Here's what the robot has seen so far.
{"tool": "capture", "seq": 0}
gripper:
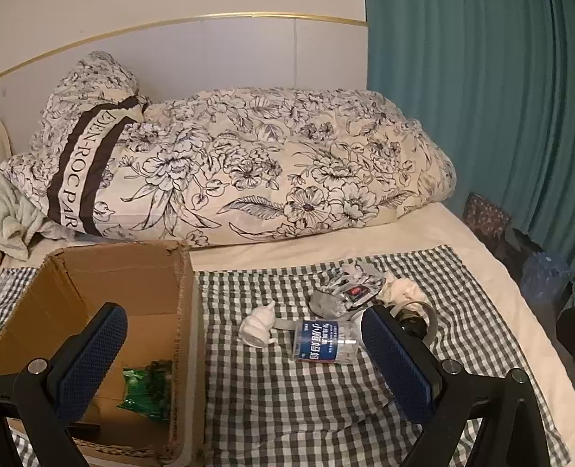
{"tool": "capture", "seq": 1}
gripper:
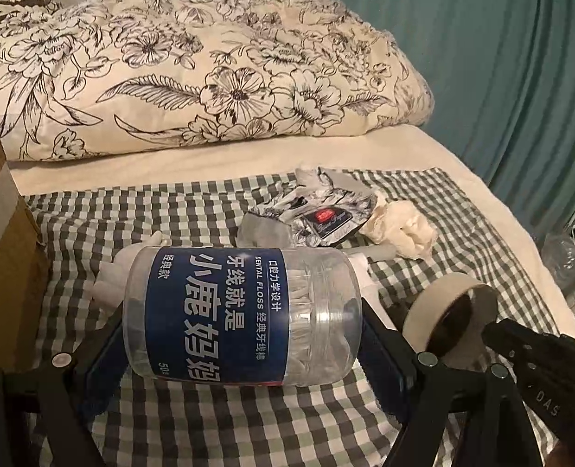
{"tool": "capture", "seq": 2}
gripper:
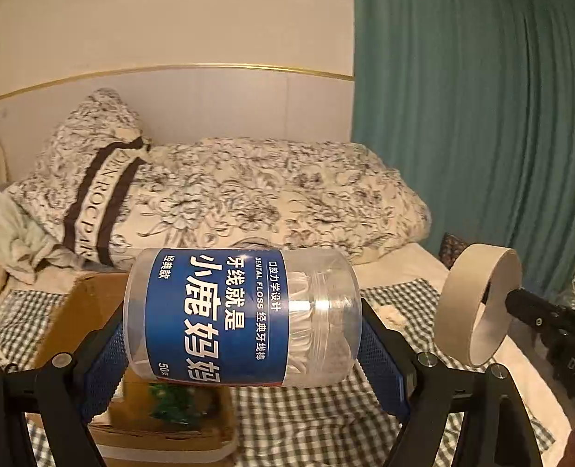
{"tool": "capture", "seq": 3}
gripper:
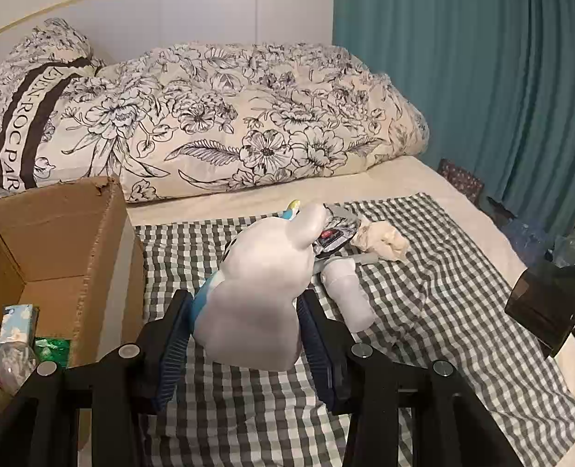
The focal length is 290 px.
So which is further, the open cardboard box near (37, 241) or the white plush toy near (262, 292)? I think the open cardboard box.
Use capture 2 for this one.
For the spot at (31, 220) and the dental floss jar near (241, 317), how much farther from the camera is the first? by 45.0 cm
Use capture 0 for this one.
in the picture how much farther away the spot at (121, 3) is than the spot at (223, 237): 22.1 cm farther.
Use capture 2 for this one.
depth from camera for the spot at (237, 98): It's 119.9 cm away.
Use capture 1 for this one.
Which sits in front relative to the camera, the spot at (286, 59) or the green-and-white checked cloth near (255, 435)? It looks like the green-and-white checked cloth near (255, 435) is nearer.
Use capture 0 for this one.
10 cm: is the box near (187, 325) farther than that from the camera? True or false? true
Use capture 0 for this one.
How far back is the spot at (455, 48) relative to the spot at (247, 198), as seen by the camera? 53.0 cm more distance.
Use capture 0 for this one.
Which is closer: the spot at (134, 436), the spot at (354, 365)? the spot at (134, 436)
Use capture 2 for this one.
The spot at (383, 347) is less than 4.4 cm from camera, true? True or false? false
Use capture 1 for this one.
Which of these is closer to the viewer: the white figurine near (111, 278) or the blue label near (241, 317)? The blue label is closest.
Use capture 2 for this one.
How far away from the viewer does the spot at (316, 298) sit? Roughly 9.9 cm.
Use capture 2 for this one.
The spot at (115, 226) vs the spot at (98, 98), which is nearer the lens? The spot at (115, 226) sits closer.
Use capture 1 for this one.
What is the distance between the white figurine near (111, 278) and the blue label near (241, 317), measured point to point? Straight line: 12.4 cm.
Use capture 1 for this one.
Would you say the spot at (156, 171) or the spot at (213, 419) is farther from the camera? The spot at (156, 171) is deeper.
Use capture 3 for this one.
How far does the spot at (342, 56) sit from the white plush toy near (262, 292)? 87.3 cm or so.
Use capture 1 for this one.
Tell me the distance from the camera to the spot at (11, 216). Estimated at 12.5 cm.
